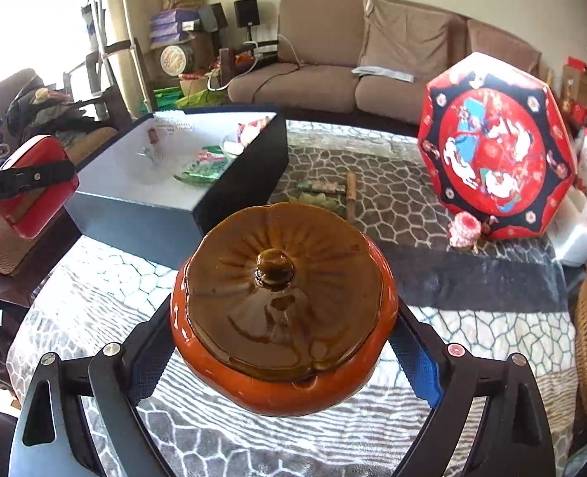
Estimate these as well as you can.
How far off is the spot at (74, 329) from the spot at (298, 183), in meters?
0.412 m

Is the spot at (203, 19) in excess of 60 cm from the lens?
yes

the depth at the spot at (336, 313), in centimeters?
8.2 cm

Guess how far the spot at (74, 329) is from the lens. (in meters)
0.230 m

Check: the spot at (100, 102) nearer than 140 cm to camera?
yes

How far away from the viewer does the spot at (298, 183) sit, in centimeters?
41.6 cm

